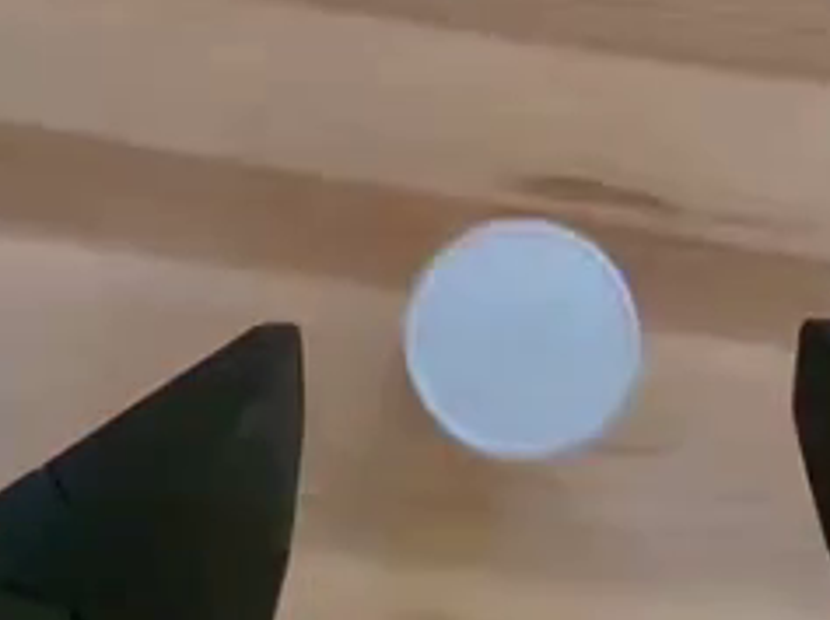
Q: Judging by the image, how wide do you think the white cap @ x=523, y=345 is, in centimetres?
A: 2.6 cm.
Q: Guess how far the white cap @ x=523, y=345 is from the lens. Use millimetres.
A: 125 mm.
